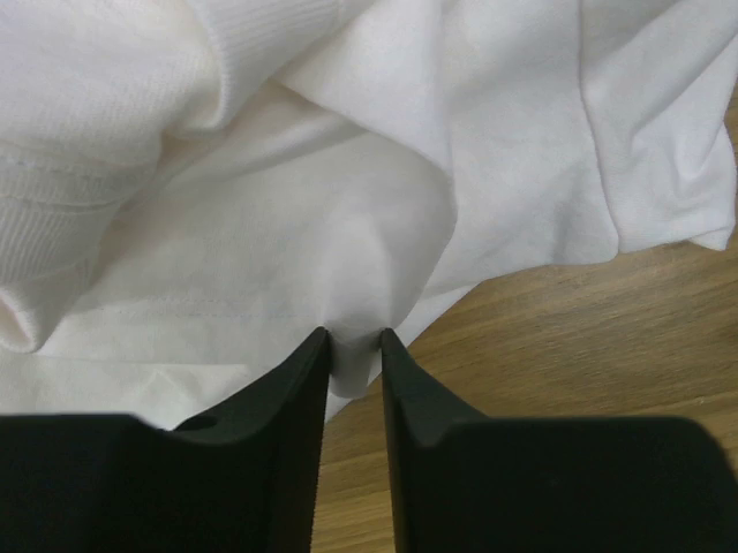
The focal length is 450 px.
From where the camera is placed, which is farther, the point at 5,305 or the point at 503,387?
the point at 503,387

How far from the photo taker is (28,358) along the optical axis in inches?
5.57

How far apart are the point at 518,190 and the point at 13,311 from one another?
0.117 meters

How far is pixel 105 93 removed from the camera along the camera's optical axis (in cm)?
6.4

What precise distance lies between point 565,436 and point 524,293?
0.421 feet

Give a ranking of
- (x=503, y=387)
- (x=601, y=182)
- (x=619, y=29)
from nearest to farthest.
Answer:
(x=619, y=29), (x=601, y=182), (x=503, y=387)

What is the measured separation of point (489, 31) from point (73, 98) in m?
0.077

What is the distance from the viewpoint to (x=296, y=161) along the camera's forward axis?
0.386 ft

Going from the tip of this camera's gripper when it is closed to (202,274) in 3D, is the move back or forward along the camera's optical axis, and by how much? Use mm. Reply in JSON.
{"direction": "back", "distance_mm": 23}

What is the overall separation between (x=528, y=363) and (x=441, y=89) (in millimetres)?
109

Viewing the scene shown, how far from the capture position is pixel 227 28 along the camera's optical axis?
0.208 ft

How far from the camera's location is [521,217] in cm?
12.4

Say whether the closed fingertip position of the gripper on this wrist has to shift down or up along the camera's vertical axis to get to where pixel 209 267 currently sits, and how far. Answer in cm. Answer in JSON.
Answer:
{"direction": "up", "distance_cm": 2.3}

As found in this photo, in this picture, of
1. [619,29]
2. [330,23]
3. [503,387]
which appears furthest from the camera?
[503,387]

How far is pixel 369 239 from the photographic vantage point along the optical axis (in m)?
0.130

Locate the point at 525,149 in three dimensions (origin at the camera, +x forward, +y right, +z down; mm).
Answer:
(116, 39, -34)

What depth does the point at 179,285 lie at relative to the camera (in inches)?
4.93

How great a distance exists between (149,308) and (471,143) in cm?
9.9

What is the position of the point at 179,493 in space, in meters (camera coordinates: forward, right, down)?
(0.039, -0.017, 0.019)

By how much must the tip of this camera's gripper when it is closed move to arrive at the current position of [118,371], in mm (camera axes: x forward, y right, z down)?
(2, -79, 11)

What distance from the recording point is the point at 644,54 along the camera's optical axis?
10.3 cm

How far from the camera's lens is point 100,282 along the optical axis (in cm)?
11.8

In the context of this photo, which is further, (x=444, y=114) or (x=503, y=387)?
(x=503, y=387)

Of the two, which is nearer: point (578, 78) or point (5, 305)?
point (5, 305)

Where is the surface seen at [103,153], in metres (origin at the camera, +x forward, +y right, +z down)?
(0.069, -0.041, -0.020)

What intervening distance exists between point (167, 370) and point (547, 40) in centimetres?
14.6

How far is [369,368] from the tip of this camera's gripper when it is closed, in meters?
0.014
